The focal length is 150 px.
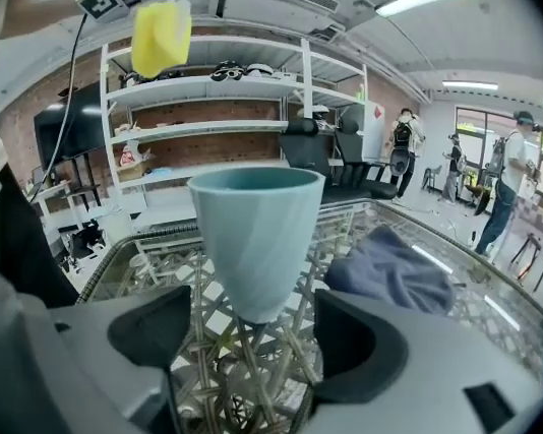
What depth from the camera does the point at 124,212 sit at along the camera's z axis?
3.545 feet

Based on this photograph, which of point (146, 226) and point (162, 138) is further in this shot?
point (162, 138)

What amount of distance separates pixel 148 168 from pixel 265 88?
1495 millimetres

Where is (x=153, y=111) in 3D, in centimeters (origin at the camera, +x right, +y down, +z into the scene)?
(-140.9, -130.8, 131.3)

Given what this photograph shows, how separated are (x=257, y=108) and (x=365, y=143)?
161.2cm

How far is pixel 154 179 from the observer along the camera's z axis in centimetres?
115.9

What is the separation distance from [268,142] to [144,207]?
77.83 inches

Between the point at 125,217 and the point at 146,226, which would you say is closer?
the point at 125,217

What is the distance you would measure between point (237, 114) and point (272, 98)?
0.52 meters

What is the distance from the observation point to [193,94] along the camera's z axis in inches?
50.21

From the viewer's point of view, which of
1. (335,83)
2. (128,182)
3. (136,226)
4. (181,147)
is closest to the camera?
(128,182)

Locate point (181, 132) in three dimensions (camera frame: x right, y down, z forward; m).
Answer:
(-0.929, -0.898, 1.323)

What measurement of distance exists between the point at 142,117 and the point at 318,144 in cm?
210.3

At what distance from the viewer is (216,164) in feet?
5.81

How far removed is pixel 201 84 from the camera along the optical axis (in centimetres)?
106.0

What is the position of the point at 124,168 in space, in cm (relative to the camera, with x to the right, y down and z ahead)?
(-131.1, -44.7, 98.3)

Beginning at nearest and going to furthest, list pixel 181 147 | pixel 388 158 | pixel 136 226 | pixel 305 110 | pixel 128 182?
pixel 128 182
pixel 136 226
pixel 305 110
pixel 181 147
pixel 388 158

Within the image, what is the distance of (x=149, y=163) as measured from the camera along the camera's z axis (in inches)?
49.69

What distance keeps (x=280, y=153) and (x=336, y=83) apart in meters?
1.57

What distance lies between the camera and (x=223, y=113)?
5.514 ft

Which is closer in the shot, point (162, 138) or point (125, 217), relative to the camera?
point (125, 217)

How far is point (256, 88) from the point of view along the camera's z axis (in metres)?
1.35

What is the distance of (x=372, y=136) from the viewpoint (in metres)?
1.98
